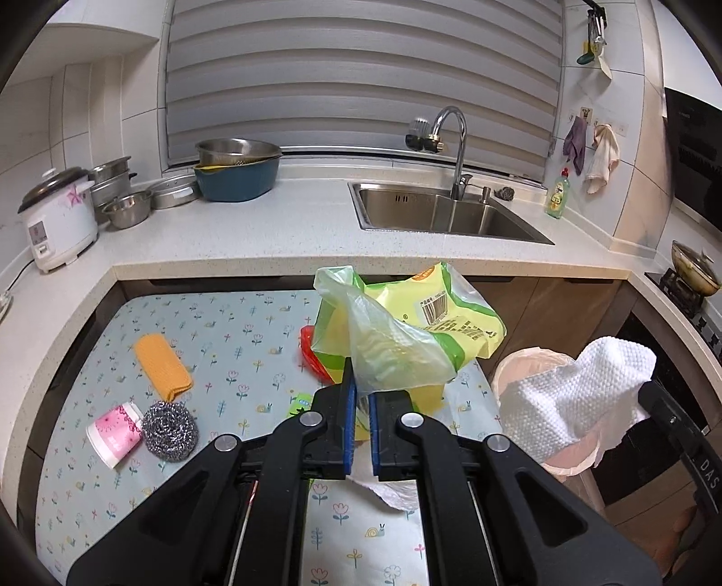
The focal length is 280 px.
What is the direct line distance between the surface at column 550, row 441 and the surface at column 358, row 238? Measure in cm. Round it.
About 48 cm.
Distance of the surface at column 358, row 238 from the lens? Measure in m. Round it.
About 0.55 m.
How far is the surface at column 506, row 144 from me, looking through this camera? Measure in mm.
About 961 mm.
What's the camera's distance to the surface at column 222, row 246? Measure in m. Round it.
About 0.49 m.
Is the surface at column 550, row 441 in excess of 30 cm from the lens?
No.
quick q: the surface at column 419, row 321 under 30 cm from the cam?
Yes.
